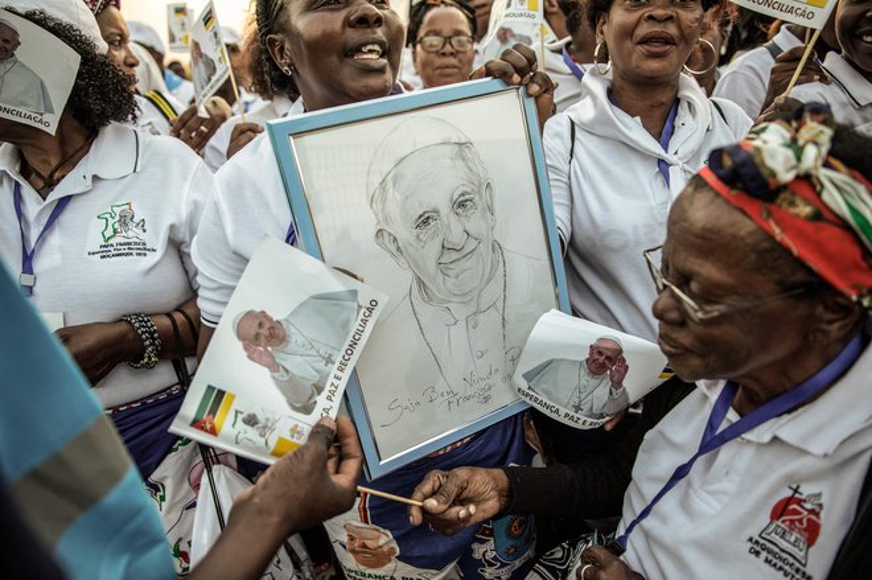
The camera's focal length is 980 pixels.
**Question:** Estimate depth: the blue lanyard at (752, 419). Answer in centimeters. Answer in a sentence.
**Answer:** The distance from the camera to the blue lanyard at (752, 419) comes out to 104.1 centimeters.

**Question:** Looking at this photo, what's the depth of the shirt sleeve at (591, 473), in centimeters? Answer in a sentence.
**Answer:** From the lens, the shirt sleeve at (591, 473) is about 126.9 centimeters away.

**Question:** Roughly how long would you say the eyeglasses at (706, 308) is, in centimeters? Answer in a sentence.
**Answer:** The longest measurement of the eyeglasses at (706, 308) is around 16.2 centimeters.

